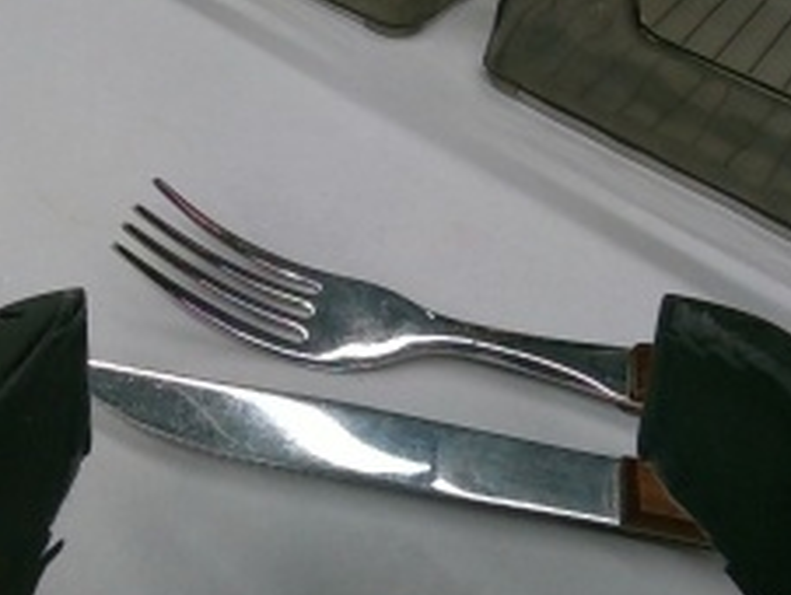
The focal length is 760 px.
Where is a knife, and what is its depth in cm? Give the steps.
Position in the image: (344, 442)
Opposite edges: (392, 485), (405, 413)
Size in pixels = sqrt((405 - 392)^2 + (485 - 413)^2) = 73 px
True size: about 1.4 cm
Depth = focal length * true size / size in pixels = 760 * 1.4 / 73 = 14.6 cm
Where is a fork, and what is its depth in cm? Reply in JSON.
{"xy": [309, 313], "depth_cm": 16.2}
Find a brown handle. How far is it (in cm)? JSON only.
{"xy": [652, 516], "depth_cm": 13.1}
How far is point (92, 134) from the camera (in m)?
0.20
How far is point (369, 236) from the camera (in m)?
0.18
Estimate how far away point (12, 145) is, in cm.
19.3
